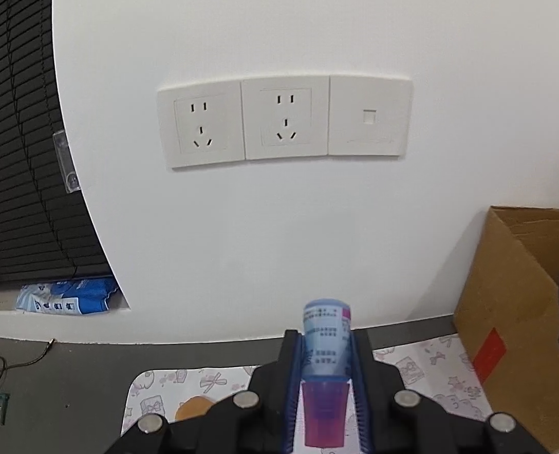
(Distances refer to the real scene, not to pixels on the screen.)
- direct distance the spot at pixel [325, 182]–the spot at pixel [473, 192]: 196 millimetres
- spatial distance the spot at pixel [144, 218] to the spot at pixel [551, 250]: 611 millimetres
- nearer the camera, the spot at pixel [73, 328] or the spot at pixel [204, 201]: The spot at pixel [204, 201]
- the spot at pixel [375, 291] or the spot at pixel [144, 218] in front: The spot at pixel [144, 218]
